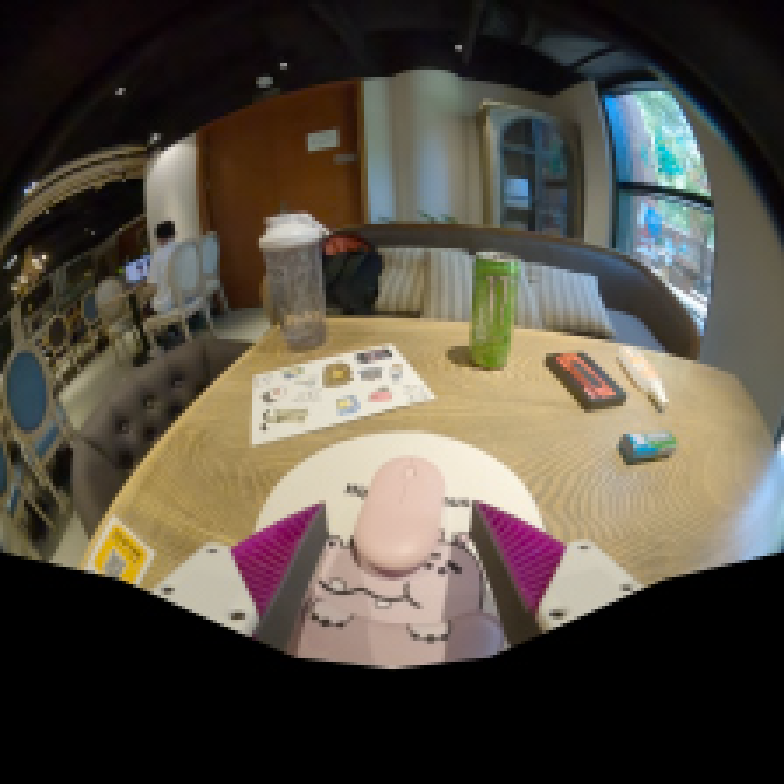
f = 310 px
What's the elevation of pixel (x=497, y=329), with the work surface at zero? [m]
0.060 m
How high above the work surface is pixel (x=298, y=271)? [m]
0.131 m
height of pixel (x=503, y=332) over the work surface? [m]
0.055 m
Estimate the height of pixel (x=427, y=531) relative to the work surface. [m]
0.023 m
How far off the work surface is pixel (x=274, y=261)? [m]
0.151 m
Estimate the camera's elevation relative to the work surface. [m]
0.225 m
